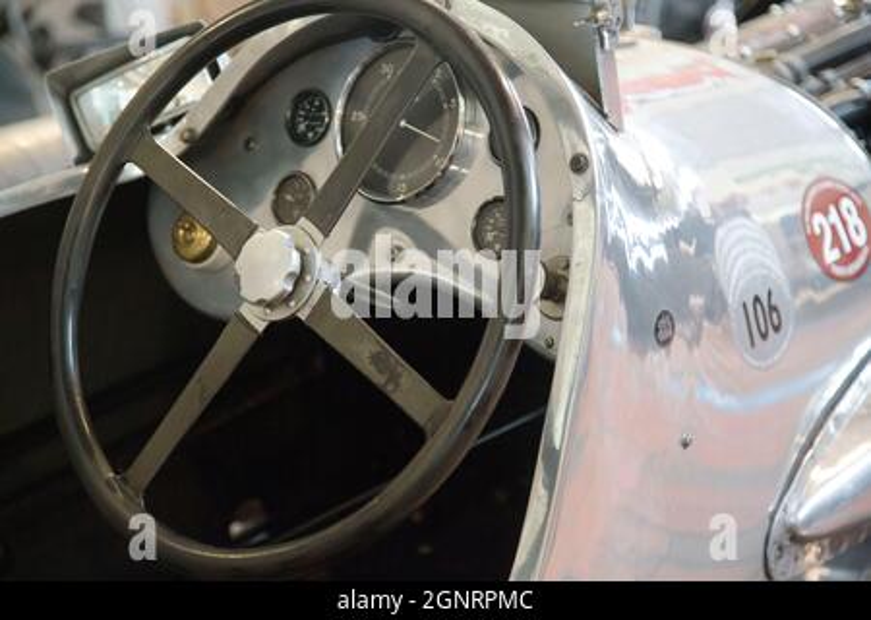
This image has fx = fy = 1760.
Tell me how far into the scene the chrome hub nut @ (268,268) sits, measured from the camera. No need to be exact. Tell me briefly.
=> I'd say 145 cm.
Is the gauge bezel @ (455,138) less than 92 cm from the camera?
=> No.
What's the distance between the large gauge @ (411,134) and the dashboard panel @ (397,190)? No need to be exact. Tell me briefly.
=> ~5 cm
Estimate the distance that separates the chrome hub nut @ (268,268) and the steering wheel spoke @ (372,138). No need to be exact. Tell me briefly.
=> About 14 cm, straight-line.
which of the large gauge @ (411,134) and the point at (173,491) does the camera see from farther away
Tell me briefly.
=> That would be the point at (173,491).
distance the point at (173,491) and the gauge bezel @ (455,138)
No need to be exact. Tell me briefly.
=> About 68 cm apart.
